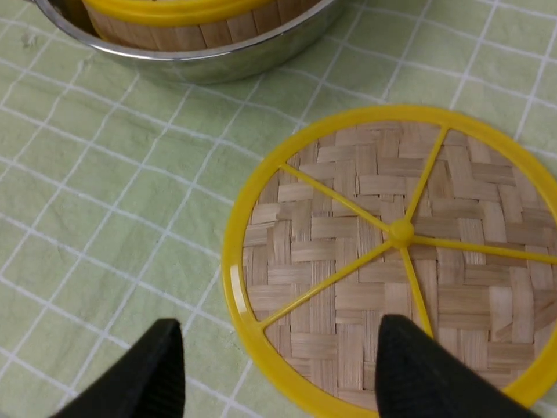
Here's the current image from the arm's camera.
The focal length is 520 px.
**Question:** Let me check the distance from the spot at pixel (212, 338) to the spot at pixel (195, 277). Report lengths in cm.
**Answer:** 3.5

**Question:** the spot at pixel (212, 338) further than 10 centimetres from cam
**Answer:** Yep

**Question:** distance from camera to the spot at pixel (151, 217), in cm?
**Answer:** 30.9

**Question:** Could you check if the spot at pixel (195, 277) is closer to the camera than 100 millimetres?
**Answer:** Nope

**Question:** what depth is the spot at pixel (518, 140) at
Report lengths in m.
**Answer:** 0.316

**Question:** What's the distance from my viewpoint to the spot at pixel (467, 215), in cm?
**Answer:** 27.6

